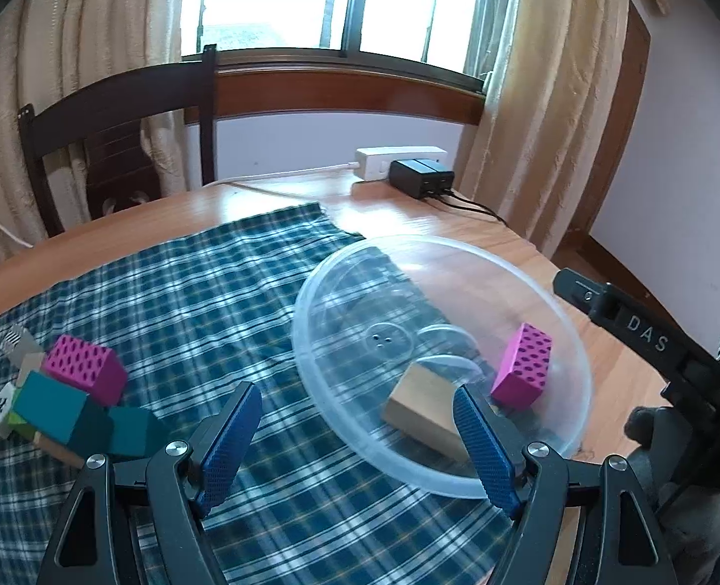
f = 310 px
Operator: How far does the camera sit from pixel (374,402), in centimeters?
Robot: Approximately 18.6 centimeters
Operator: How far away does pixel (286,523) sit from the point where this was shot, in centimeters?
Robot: Approximately 12.2 centimeters
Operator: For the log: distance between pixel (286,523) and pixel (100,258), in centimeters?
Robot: Approximately 33.2 centimeters
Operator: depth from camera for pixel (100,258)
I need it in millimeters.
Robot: Approximately 255 millimeters
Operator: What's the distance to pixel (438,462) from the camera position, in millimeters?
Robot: Approximately 159 millimeters
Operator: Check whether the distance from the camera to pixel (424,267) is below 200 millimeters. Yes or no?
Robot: No
